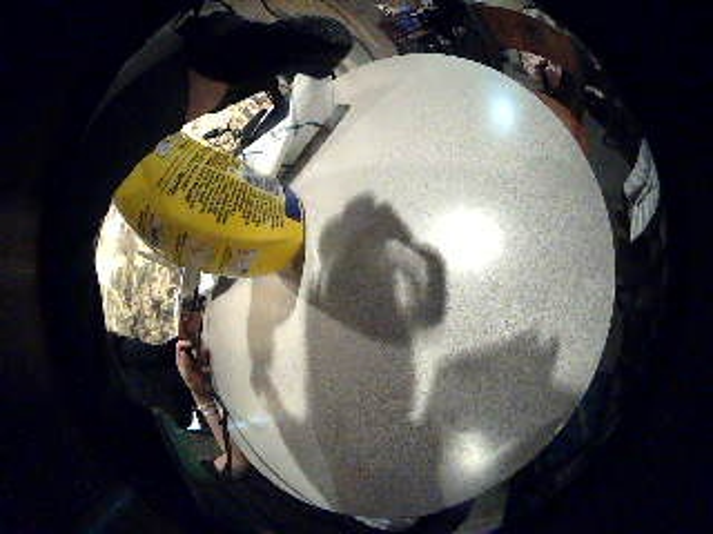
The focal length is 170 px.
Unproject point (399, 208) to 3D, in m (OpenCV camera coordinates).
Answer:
(0.018, -0.024, 0.079)

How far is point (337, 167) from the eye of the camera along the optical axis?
0.390 ft

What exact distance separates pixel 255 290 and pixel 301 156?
0.503 feet

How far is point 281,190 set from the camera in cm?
10.5

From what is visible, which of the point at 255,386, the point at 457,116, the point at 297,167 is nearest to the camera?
the point at 457,116

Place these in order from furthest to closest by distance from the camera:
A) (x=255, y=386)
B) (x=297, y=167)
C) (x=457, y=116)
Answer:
(x=297, y=167)
(x=255, y=386)
(x=457, y=116)

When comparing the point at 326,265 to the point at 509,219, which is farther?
the point at 326,265

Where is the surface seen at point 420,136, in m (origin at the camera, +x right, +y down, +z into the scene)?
(0.034, -0.071, 0.083)

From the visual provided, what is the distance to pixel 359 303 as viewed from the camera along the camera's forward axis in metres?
0.08

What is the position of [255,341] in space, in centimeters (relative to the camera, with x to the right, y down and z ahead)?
(-9.6, 7.6, 12.4)

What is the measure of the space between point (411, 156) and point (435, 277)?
0.07 metres

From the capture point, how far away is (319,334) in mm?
85

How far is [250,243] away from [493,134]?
138mm

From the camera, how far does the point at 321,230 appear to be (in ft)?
0.35

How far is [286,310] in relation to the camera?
0.11m

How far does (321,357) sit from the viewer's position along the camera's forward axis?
8.1 cm

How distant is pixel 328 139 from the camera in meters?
0.15

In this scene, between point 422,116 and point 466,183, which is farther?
point 422,116

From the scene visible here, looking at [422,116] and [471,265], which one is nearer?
[471,265]

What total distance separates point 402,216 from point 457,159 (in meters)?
0.04

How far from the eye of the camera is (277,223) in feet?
0.31

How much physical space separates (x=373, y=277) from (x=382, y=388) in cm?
5.0

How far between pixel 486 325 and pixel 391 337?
37 mm
